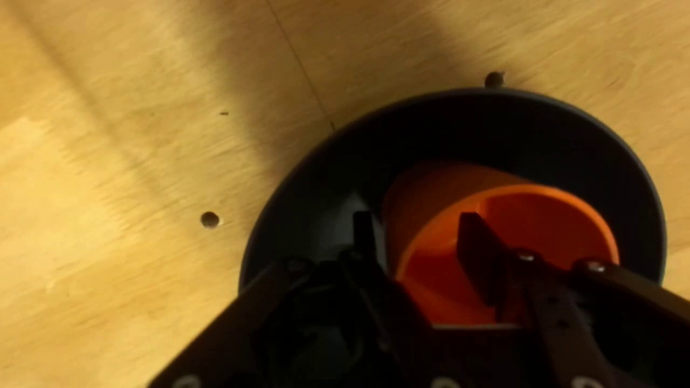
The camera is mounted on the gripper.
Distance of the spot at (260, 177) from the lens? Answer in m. 0.20 meters
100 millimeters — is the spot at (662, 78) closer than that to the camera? Nope
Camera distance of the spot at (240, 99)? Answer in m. 0.19 meters
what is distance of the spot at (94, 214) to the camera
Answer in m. 0.20 meters
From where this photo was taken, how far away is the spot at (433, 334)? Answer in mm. 83 millimeters
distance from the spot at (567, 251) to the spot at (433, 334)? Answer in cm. 10 centimeters
